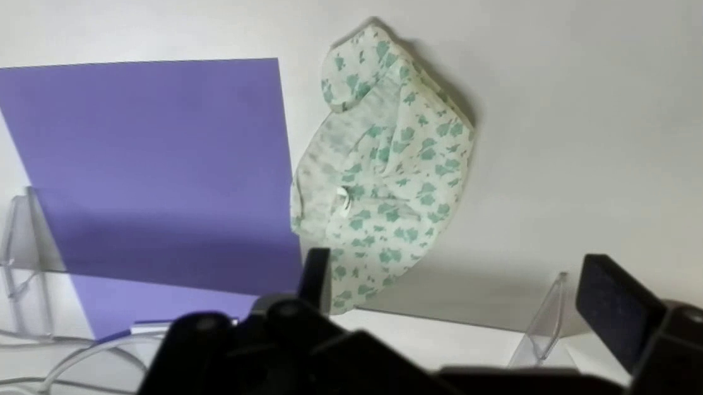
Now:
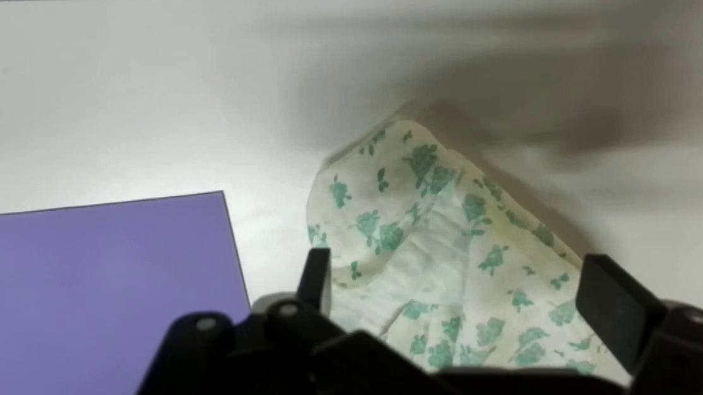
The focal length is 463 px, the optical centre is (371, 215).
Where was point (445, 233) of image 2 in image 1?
[391, 88]
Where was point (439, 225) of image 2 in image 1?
[388, 84]
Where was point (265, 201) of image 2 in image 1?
[299, 65]
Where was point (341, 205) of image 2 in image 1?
[339, 69]
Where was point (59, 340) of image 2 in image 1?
[180, 136]
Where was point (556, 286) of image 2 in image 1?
[440, 115]
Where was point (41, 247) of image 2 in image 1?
[177, 81]
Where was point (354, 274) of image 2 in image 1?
[343, 109]
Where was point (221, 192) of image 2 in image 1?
[276, 59]
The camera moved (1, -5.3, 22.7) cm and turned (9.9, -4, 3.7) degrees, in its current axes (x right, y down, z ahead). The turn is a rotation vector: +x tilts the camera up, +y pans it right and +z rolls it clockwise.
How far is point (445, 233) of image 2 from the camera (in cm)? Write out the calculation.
Match in image 1: (391, 88)
Lens distortion: small
Without the rotation = (391, 88) rotated by (-9.9, 4, -3.7) degrees = (417, 168)
Parallax in y = 168 − 233 = -65 px
Pixels from centre = 168 − 215 = -47 px
Depth = (focal length × move down − pixels from centre × move ahead) / parallax = (463 × (-5.3) − (-47) × 22.7) / (-65) = (-2453.9 − (-1066.9)) / (-65) = -1387 / (-65) = 21.3 cm
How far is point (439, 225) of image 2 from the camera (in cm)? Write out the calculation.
Match in image 1: (388, 84)
Lens distortion: small
Without the rotation = (388, 84) rotated by (-9.9, 4, -3.7) degrees = (414, 165)
Parallax in y = 165 − 225 = -60 px
Pixels from centre = 165 − 215 = -50 px
Depth = (focal length × move down − pixels from centre × move ahead) / parallax = (463 × (-5.3) − (-50) × 22.7) / (-60) = (-2453.9 − (-1135)) / (-60) = -1318.9 / (-60) = 22.0 cm
